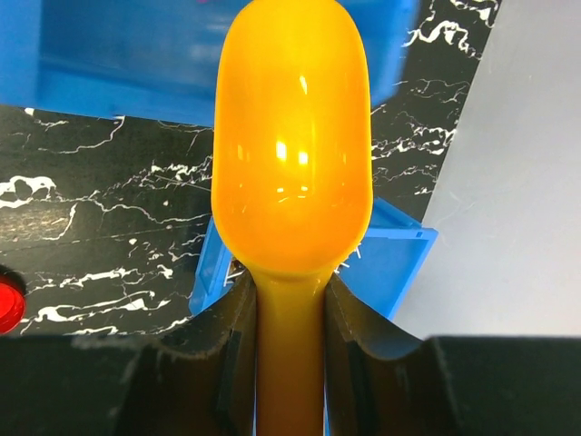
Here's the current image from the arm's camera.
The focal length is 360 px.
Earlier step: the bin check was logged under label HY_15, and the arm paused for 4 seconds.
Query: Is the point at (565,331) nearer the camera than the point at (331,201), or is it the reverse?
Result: The point at (331,201).
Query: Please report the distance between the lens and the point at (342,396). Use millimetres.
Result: 75 mm.
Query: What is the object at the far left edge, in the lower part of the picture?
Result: It is a round red object with a dark rim, partly cut off by the edge of the picture.
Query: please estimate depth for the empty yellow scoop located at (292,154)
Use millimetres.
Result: 109 mm.
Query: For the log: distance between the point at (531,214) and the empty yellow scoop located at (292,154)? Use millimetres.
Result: 457 mm.
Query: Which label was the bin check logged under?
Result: The bin check was logged under label HY_15.
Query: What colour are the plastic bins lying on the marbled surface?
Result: Bright blue
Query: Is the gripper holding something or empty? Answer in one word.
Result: Holding
